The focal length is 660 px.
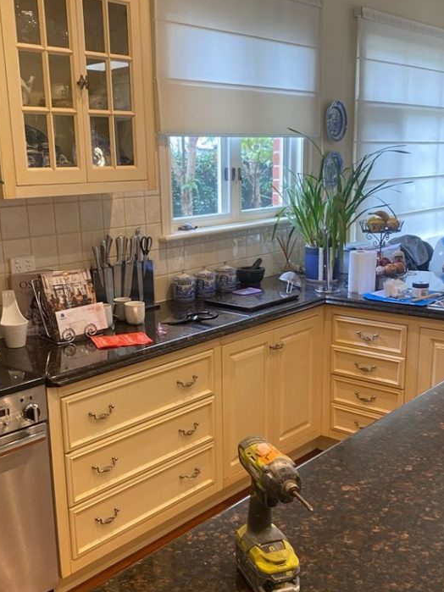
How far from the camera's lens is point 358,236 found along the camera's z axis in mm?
4477

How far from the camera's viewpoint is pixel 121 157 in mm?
2651

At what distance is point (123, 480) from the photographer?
96.8 inches

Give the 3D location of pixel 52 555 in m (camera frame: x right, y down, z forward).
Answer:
(-0.59, 0.91, 2.24)

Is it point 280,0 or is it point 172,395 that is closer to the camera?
point 172,395

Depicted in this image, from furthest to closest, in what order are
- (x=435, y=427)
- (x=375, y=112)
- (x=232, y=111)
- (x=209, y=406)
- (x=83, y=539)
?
(x=375, y=112) > (x=232, y=111) > (x=209, y=406) > (x=83, y=539) > (x=435, y=427)

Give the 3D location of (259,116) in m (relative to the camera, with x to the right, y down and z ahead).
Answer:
(0.19, -0.93, 3.56)

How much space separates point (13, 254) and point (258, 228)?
1.57 m

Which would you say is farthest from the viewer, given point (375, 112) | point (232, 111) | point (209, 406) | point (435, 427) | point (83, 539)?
point (375, 112)

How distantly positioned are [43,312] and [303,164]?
203 cm

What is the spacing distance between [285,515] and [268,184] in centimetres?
288

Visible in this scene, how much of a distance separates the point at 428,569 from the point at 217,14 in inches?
111

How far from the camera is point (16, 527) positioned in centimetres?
210

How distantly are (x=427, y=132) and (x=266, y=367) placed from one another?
2.91m

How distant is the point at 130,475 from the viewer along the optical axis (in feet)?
8.15

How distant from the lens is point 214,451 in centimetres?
287

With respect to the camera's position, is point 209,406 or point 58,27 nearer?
point 58,27

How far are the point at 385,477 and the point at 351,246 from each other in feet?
9.84

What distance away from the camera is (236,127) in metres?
3.42

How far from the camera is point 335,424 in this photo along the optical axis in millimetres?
3502

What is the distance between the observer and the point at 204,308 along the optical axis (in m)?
3.10

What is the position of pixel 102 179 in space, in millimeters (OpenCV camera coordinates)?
(-459, -441, 2565)
